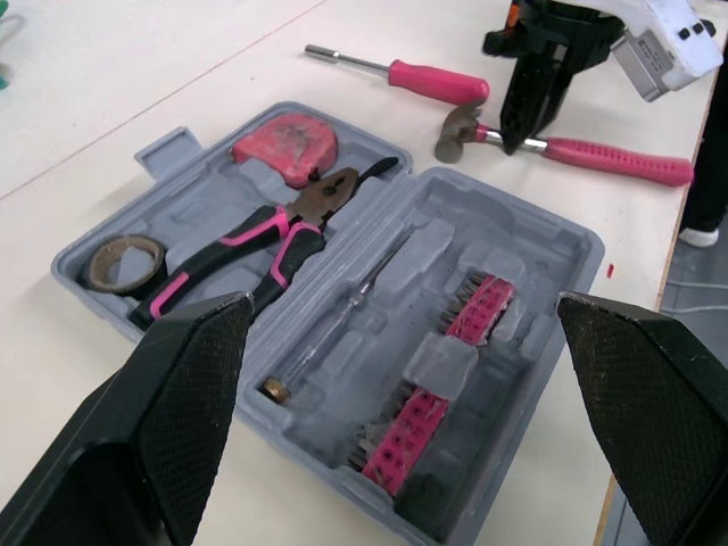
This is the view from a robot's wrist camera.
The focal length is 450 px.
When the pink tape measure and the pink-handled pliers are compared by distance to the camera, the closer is the pink-handled pliers.
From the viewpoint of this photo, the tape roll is 25.3 centimeters away.
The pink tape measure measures 6.1 centimeters across.
